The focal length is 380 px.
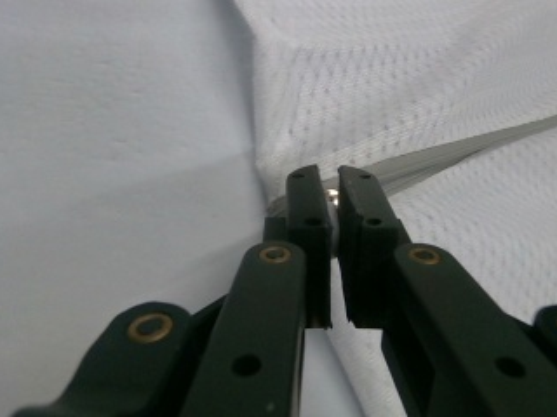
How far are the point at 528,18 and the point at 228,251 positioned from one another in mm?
257

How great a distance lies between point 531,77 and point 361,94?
0.147 m

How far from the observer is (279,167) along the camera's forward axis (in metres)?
0.130

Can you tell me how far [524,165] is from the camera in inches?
8.05

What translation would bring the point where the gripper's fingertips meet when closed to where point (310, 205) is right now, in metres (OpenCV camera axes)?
(-0.009, -0.003, -0.017)

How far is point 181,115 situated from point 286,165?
38 mm

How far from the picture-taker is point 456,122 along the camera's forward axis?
188mm

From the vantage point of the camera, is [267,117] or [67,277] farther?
[267,117]

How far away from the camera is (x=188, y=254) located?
11.2 centimetres

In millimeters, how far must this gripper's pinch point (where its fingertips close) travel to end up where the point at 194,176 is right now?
46

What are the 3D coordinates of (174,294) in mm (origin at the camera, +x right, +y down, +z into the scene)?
(-29, 24, 109)

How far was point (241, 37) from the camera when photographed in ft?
0.484

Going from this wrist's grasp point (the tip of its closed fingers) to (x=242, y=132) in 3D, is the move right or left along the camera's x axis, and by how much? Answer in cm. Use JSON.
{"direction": "left", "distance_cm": 2.9}

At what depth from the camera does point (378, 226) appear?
8.1 cm

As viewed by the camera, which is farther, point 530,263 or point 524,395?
point 530,263

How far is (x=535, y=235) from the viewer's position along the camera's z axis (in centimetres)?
19.2

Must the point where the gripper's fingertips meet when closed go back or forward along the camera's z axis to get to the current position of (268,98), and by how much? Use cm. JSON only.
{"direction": "forward", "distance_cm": 3.2}

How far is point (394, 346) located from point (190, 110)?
0.314 ft

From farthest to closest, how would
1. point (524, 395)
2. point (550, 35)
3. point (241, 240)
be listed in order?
point (550, 35), point (241, 240), point (524, 395)

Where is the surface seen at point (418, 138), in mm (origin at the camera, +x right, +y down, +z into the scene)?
(66, -33, 172)

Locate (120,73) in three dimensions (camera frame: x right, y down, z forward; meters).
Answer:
(-0.049, -0.042, 0.121)

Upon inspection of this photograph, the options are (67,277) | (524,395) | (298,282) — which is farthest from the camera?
(67,277)

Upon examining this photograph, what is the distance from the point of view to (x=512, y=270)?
0.579ft

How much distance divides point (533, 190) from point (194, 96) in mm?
189

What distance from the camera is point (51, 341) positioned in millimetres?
93

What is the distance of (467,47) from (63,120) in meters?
0.204

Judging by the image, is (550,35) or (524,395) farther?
(550,35)
